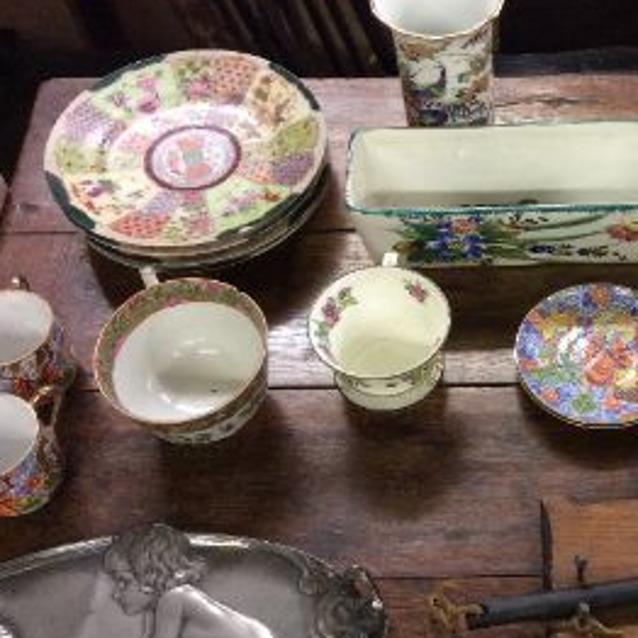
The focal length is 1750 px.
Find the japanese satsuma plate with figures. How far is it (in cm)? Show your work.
Pixel: (186, 152)
Edge pixels: (47, 178), (322, 125)
Apparent size = √((322 − 47)² + (178 − 125)²) = 280 px
True size ≈ 19.4 cm
Depth = focal length × true size / apparent size = 1750 × 19.4 / 280 = 121.2 cm
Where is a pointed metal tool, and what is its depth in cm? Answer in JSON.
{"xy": [597, 600], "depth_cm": 101.8}
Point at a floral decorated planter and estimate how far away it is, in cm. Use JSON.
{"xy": [519, 193], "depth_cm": 119.0}
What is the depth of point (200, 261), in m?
1.16
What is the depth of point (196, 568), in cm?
105.1
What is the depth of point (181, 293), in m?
1.12
